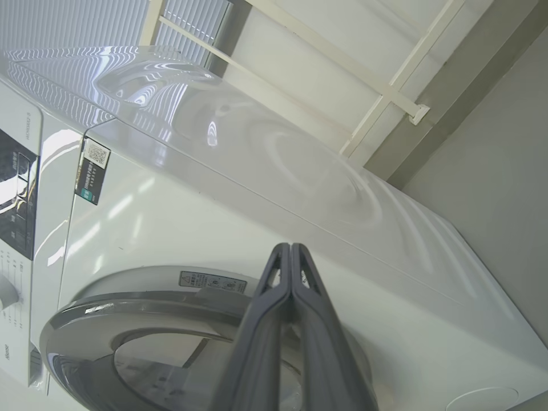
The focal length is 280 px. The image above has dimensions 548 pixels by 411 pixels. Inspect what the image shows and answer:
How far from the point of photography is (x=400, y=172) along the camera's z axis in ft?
3.189

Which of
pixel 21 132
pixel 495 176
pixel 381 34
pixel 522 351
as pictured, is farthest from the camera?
pixel 381 34

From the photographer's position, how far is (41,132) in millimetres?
245

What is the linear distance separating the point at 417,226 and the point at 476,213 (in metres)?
0.306

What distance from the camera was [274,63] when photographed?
36.56 inches

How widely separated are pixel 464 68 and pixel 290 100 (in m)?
0.579

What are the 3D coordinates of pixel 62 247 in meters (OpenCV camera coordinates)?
(-0.227, 0.045, 0.302)

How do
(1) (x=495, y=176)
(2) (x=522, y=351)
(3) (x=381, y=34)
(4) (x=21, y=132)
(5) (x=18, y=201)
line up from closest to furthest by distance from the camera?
(4) (x=21, y=132)
(5) (x=18, y=201)
(2) (x=522, y=351)
(1) (x=495, y=176)
(3) (x=381, y=34)

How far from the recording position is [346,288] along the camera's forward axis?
0.273 m

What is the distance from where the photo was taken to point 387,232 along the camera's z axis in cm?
40.8

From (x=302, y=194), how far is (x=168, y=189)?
6.76 inches

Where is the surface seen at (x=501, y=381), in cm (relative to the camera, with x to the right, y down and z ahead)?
(28.2, 21.9, 32.9)

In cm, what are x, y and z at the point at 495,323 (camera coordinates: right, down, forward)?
(29.0, 15.5, 35.3)

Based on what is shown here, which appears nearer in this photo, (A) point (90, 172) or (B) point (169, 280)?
(A) point (90, 172)

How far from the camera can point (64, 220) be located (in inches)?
11.22

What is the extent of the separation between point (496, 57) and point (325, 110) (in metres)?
0.525

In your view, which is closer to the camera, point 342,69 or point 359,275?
point 359,275

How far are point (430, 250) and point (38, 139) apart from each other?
20.43 inches

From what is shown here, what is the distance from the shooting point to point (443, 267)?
41.5 centimetres

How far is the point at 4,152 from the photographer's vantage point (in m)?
0.262

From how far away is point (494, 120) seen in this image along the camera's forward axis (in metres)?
0.769

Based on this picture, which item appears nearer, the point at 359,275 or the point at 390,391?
the point at 359,275

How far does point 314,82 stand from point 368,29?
227mm
